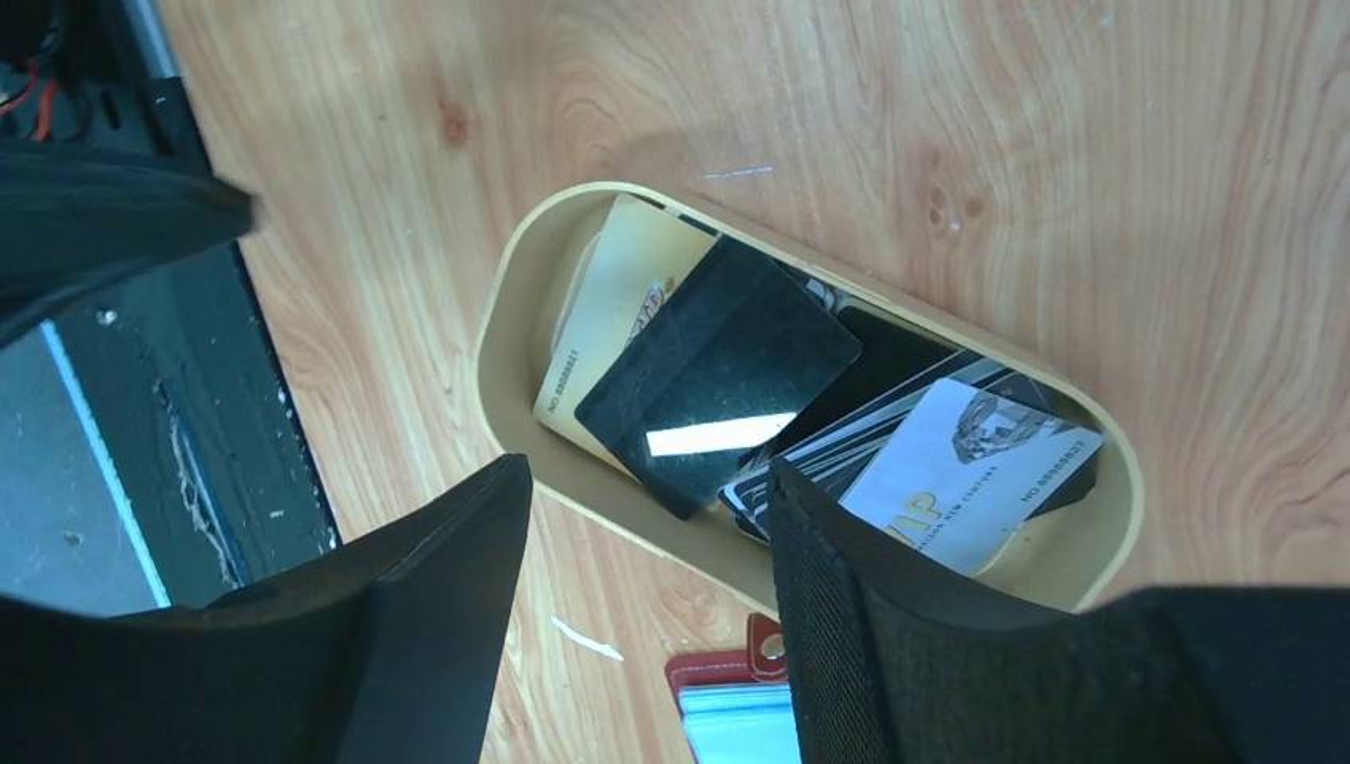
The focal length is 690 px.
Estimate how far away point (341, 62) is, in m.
0.251
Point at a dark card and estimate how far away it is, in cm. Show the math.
Location: (742, 349)
Opposite edges: (625, 464), (799, 287)
Size in the image = √((799 − 625)² + (464 − 287)²) = 248 px
Physical size ≈ 8.3 cm
Distance = focal length × physical size / size in the image = 690 × 8.3 / 248 = 23.1 cm
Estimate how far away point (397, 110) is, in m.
0.249
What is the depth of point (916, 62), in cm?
19.8
